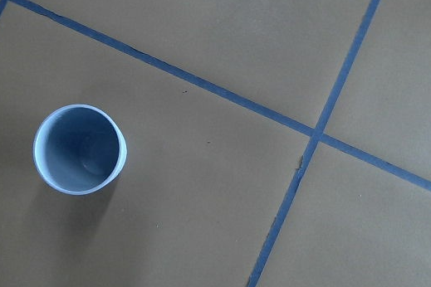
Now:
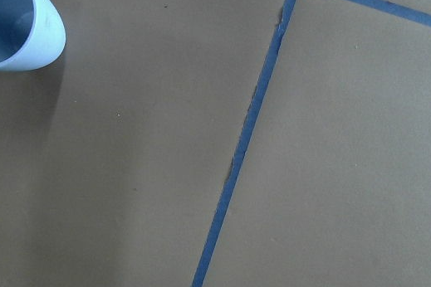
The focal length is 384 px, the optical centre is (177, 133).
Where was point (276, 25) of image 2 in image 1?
[297, 169]
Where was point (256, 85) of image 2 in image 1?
[275, 216]
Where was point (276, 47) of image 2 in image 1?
[294, 187]
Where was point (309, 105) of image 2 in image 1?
[318, 239]
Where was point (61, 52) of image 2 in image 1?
[121, 170]
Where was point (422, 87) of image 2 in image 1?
[412, 236]
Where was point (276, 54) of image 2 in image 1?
[294, 193]
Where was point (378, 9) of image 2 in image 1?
[379, 167]
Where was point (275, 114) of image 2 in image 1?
[289, 243]
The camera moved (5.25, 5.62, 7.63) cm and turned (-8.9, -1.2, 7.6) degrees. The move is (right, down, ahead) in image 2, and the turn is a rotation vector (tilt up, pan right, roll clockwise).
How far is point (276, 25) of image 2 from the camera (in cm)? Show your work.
In image 1: (297, 169)
Lens distortion: small
Corrected for the turn = (297, 169) rotated by (8.9, 1.2, -7.6) degrees = (306, 93)
Parallax in y = 93 − 25 = 68 px
Pixels from centre = 93 − 133 = -40 px
Depth = (focal length × move down − pixels from centre × move ahead) / parallax = (384 × 5.62 − (-40) × 7.63) / 68 = (2158.08 − (-305.2)) / 68 = 2463.28 / 68 = 36.2 cm
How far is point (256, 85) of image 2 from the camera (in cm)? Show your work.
In image 1: (275, 216)
Lens distortion: small
Corrected for the turn = (275, 216) rotated by (8.9, 1.2, -7.6) degrees = (288, 142)
Parallax in y = 142 − 85 = 57 px
Pixels from centre = 142 − 133 = 9 px
Depth = (focal length × move down − pixels from centre × move ahead) / parallax = (384 × 5.62 − 9 × 7.63) / 57 = (2158.08 − 68.67) / 57 = 2089.41 / 57 = 36.7 cm
